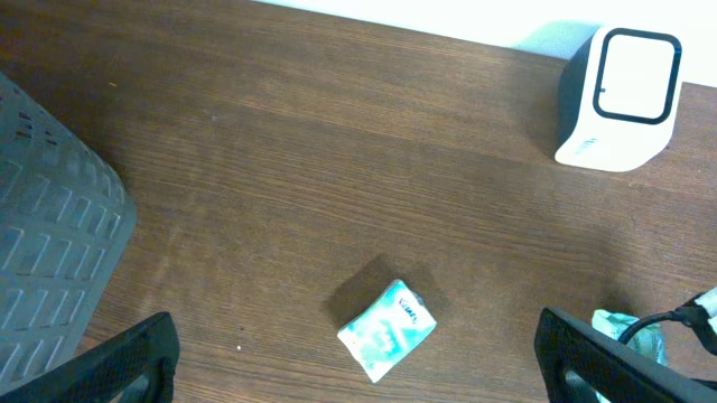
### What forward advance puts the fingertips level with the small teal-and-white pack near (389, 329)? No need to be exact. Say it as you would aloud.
Seventeen centimetres.

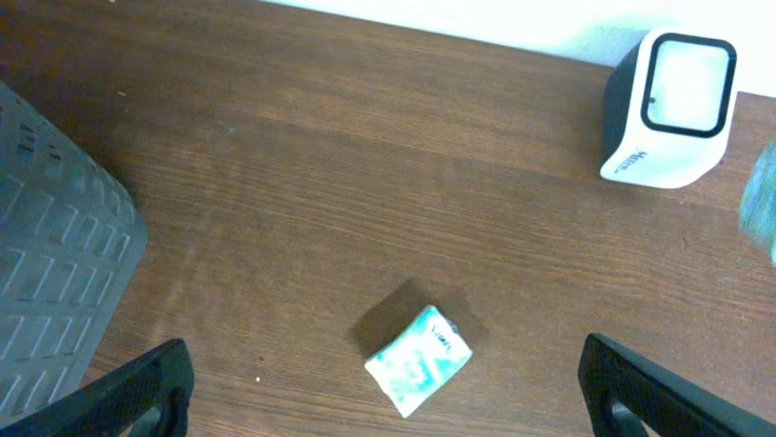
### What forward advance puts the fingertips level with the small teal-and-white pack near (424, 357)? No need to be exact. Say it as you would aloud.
Seventeen centimetres.

